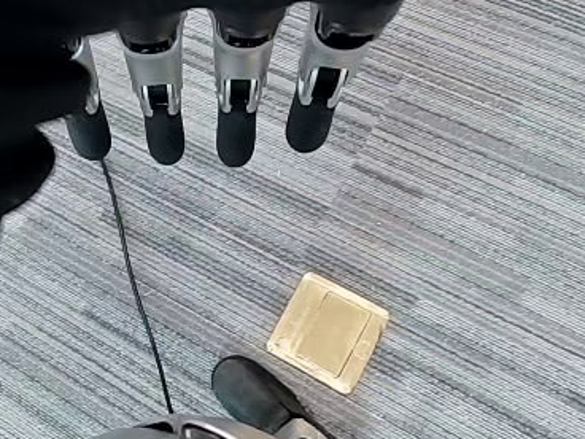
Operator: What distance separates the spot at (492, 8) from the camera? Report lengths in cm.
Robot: Approximately 69.4cm.
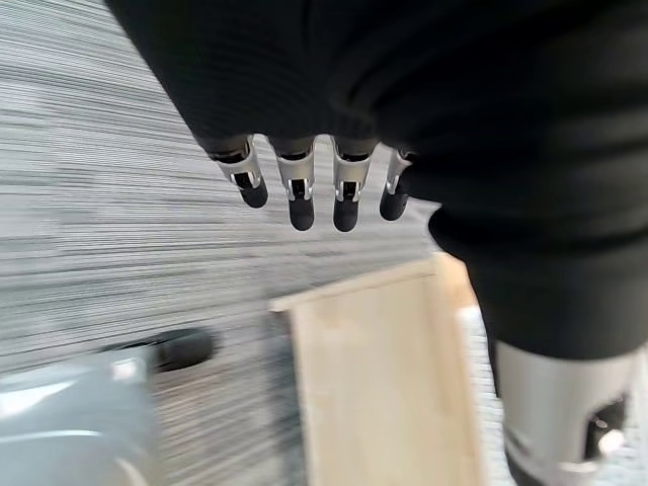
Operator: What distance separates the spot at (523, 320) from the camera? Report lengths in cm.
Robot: Approximately 6.6cm.
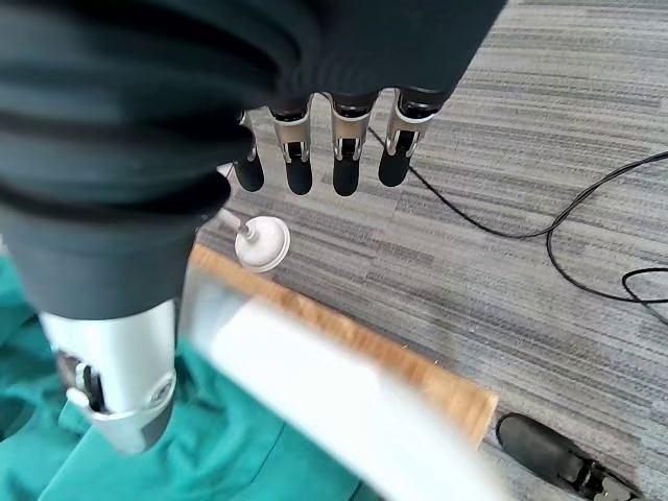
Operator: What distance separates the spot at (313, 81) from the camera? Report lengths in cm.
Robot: Approximately 7.3cm.
